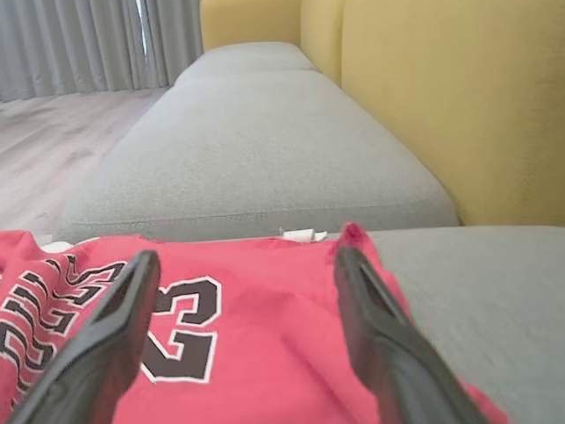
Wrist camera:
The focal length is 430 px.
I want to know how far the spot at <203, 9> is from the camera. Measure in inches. 102.3 in
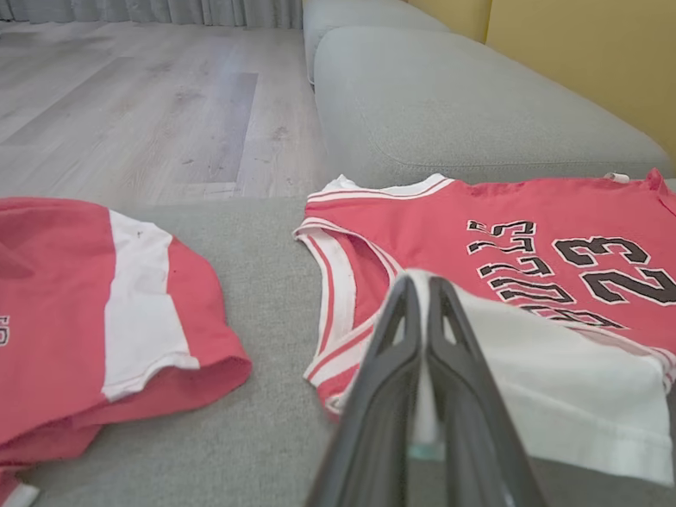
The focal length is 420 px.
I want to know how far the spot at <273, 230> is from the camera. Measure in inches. 14.8 in
